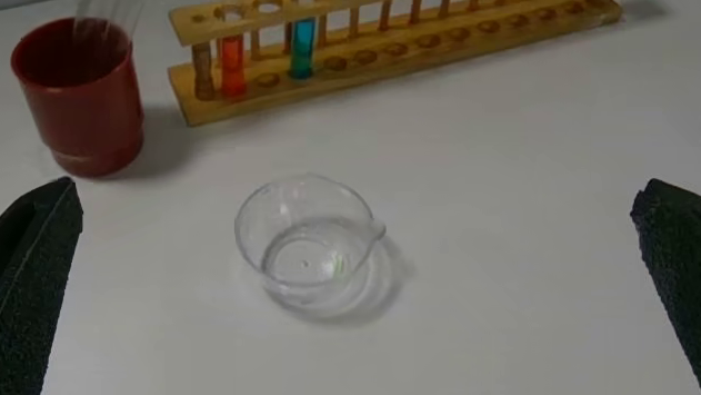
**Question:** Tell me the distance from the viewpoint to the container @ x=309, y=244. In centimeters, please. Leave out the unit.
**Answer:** 48.2

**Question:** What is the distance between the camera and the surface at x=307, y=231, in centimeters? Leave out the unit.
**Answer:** 48.9

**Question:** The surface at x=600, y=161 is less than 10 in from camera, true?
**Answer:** no

